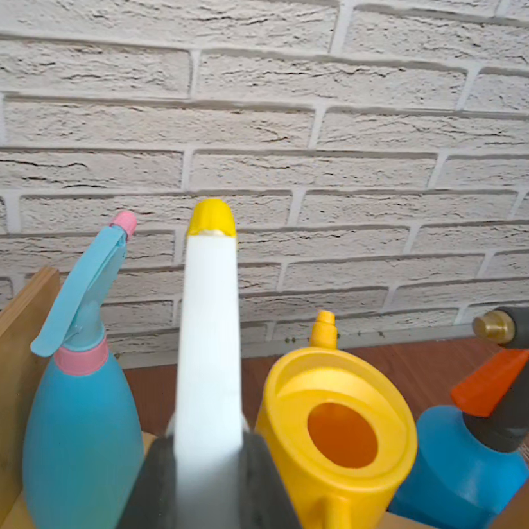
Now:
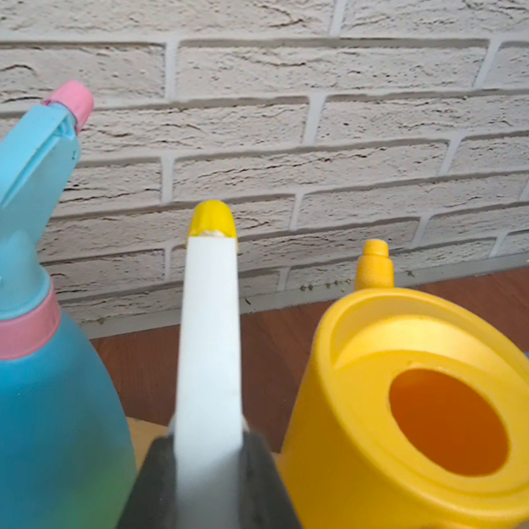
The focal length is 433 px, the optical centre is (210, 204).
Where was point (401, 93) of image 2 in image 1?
[367, 190]
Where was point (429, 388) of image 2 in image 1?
[335, 415]
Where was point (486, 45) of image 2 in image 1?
[435, 157]
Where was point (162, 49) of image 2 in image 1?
[181, 154]
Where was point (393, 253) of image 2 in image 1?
[367, 315]
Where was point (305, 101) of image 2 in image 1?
[289, 193]
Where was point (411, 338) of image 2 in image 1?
[329, 382]
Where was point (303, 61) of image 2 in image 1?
[288, 166]
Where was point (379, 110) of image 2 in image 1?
[349, 202]
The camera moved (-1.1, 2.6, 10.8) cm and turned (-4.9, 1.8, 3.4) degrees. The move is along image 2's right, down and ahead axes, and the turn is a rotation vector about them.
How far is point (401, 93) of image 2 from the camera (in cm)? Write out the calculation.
Match in image 1: (367, 190)
Lens distortion: small, but non-square pixels can throw off triangulation
Depth by eye: about 39.5 cm
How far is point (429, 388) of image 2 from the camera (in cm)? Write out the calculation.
Match in image 1: (335, 415)
Lens distortion: small, but non-square pixels can throw off triangulation
Depth by eye: about 17.4 cm
